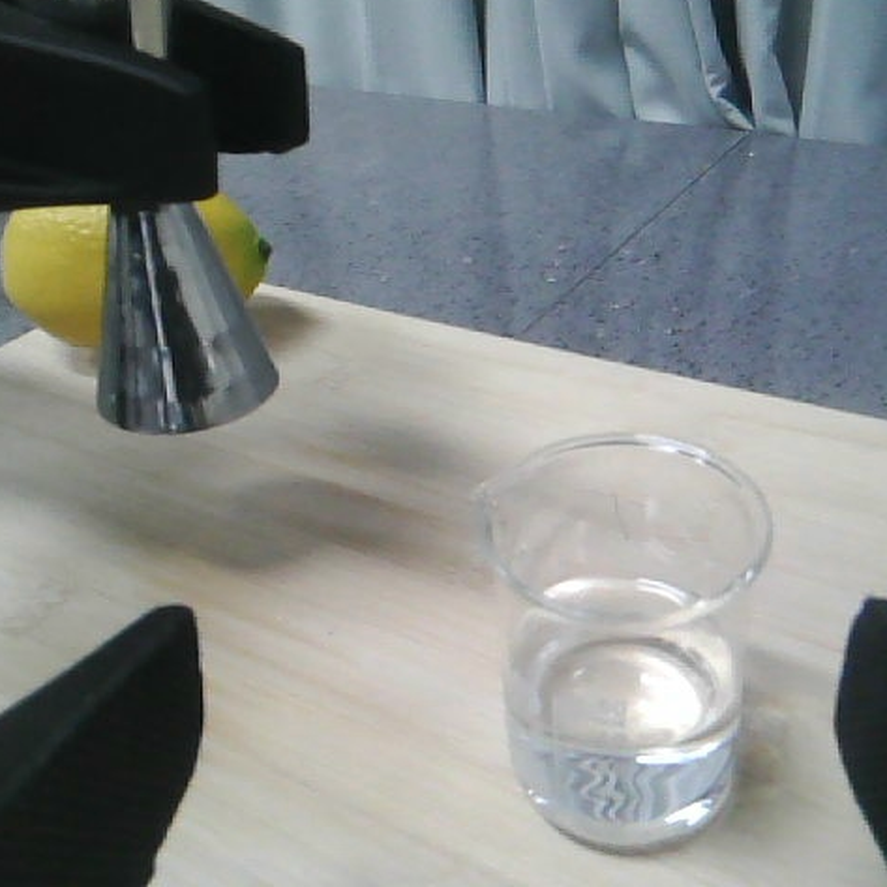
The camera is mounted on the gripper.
Measure the gap from the fingertips to the lemon seen at 55,248. Give it in mm. Answer: 252 millimeters
For the jigger seen at 184,362, what's the left/right correction for the gripper? Give it in mm. Answer: 78 millimeters to the left
From the gripper's perspective, how far above or below its aim is the jigger seen at 184,362? Give it in mm. Answer: 9 millimeters up
Tell me whether the jaws would still fall short of the jigger seen at 184,362 once pushed 200 millimeters along their axis. Return a boolean. Answer: false
